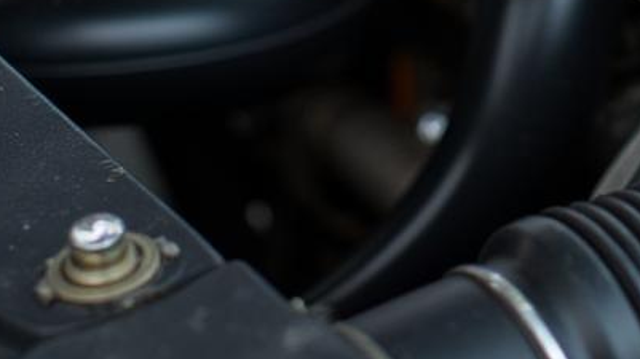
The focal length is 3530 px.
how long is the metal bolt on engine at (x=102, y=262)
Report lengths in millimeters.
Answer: 37 mm
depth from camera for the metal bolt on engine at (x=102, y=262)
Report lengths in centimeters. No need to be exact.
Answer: 91 cm
